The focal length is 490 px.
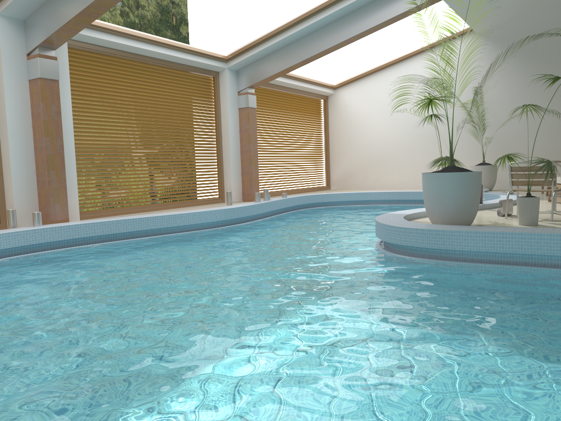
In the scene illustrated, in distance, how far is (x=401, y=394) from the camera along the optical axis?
215cm

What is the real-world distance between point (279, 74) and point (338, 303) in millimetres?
8165

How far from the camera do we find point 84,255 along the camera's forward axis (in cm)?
618

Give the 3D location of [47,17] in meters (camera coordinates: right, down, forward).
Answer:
(-3.26, -2.70, 6.81)

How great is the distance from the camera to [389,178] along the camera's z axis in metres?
14.7

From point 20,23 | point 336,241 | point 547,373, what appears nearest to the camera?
point 547,373

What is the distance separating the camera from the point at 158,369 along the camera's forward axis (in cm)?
253

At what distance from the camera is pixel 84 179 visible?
8.52 m

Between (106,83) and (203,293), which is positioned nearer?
(203,293)

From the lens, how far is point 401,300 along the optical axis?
3.65m

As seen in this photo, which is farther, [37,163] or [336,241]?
[37,163]

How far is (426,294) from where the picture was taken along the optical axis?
377 centimetres

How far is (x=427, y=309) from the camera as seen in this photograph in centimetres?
339

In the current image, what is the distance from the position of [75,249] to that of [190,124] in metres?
4.78

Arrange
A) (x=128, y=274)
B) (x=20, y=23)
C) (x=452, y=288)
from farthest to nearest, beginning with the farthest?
(x=20, y=23) > (x=128, y=274) > (x=452, y=288)

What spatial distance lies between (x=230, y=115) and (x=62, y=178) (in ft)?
15.3

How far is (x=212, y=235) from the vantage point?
7.62 m

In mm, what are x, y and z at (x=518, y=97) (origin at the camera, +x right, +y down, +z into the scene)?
(6167, -2931, 12587)

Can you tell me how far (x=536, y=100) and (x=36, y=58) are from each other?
1140 cm

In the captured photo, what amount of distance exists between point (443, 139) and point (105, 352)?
41.4ft

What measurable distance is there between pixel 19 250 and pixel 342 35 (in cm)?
706

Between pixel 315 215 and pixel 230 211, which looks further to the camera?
pixel 315 215

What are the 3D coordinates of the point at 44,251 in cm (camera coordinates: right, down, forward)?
(-322, 56, 662)
